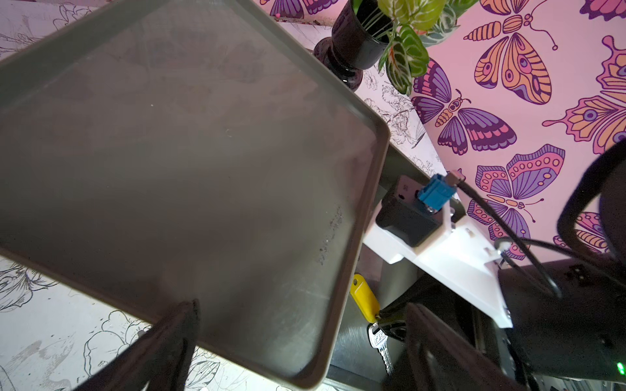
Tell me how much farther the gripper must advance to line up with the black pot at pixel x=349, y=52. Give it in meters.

0.337 m more.

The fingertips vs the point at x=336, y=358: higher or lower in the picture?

The fingertips are higher in the picture.

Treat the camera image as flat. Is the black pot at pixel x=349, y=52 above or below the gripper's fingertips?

The black pot at pixel x=349, y=52 appears above the gripper's fingertips in the camera image.

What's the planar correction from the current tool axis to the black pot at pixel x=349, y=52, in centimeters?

Go 7.3 cm to the right and 11.6 cm up.

